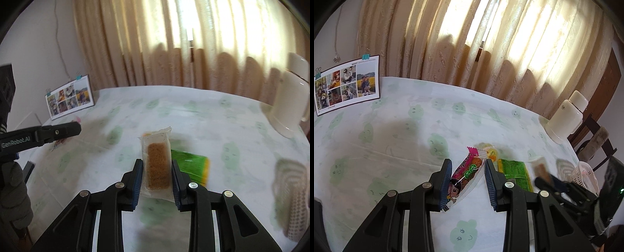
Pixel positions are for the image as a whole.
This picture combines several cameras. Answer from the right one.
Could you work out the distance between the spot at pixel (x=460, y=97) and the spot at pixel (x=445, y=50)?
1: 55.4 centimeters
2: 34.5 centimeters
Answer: 1
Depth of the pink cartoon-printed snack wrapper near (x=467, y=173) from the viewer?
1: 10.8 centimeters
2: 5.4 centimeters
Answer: 1
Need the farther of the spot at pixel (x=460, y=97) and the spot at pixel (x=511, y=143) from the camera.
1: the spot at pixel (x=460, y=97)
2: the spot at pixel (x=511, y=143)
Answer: 1
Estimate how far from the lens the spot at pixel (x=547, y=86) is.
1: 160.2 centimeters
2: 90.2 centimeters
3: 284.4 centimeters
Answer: 2
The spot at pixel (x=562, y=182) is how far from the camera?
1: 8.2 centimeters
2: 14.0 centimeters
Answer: 2
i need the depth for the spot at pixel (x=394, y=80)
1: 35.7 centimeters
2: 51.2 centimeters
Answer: 1
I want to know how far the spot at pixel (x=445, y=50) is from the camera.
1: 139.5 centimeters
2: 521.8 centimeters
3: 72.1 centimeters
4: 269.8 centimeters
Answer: 3
